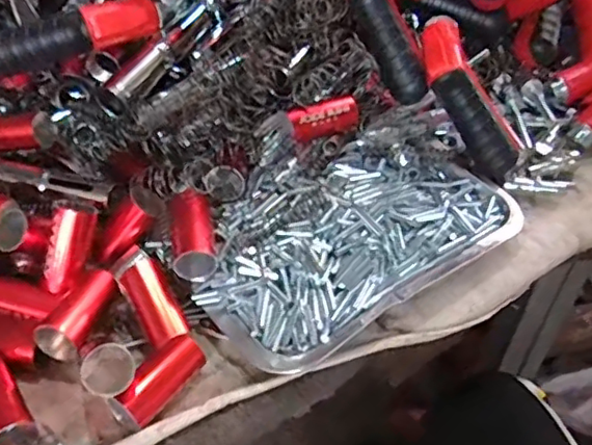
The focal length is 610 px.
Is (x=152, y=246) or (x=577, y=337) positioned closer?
(x=152, y=246)

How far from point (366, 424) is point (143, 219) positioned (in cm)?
60.8

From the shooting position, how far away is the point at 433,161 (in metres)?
0.526

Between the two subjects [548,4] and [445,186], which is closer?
[445,186]

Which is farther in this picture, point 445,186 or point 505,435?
point 505,435

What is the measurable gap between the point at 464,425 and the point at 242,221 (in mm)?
567

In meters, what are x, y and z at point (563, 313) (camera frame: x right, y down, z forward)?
(0.446, 0.151, 1.023)

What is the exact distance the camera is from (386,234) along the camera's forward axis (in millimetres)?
460

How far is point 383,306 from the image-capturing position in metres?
0.422

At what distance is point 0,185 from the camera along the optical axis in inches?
19.07

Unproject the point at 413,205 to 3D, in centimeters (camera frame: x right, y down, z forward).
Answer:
(9.2, -1.3, 48.1)

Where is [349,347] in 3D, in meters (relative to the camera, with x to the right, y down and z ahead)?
(0.037, 0.086, 0.420)

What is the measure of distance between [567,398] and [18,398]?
2.665 feet

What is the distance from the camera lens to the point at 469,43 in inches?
24.26

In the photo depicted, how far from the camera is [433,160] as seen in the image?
52.6cm

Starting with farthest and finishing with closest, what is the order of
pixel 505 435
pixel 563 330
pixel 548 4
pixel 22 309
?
1. pixel 563 330
2. pixel 505 435
3. pixel 548 4
4. pixel 22 309

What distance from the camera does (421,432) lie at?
35.53 inches

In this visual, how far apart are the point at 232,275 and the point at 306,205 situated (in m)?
0.078

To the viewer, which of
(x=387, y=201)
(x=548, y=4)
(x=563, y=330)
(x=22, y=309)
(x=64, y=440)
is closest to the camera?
(x=64, y=440)

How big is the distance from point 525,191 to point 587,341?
0.610m

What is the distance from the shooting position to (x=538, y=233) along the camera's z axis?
51.2cm

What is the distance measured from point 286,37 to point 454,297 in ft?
0.796

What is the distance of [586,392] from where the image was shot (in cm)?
91.6
